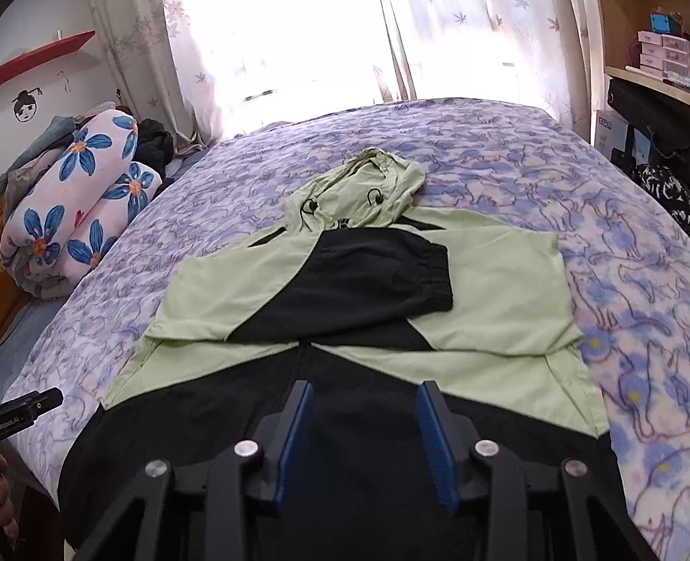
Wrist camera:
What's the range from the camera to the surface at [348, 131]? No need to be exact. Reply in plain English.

The camera is 92 centimetres from the surface at [348, 131].

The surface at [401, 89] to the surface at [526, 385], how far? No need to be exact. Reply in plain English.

About 136 centimetres.

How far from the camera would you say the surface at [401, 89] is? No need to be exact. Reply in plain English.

The camera is 119 centimetres from the surface at [401, 89].

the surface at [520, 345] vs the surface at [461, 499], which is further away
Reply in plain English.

It would be the surface at [520, 345].

